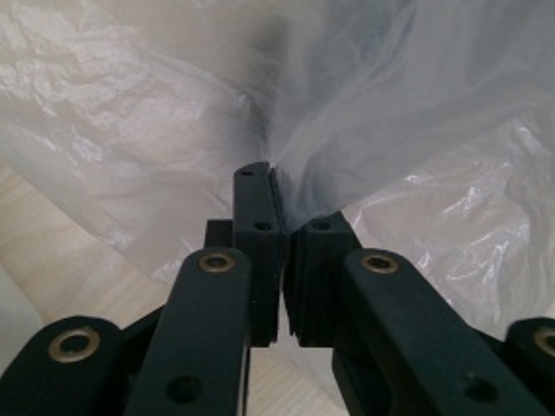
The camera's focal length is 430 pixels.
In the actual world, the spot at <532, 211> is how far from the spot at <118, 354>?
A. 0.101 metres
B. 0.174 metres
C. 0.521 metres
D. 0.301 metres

B. 0.174 metres

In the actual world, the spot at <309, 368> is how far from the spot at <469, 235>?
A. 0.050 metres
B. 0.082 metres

B. 0.082 metres

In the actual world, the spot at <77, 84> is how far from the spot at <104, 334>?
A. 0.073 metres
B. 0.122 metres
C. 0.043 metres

B. 0.122 metres

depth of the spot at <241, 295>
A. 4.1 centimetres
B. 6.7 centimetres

B. 6.7 centimetres

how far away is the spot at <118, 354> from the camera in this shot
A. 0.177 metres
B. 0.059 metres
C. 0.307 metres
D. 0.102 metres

B. 0.059 metres

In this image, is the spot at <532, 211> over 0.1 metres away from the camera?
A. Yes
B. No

A. Yes

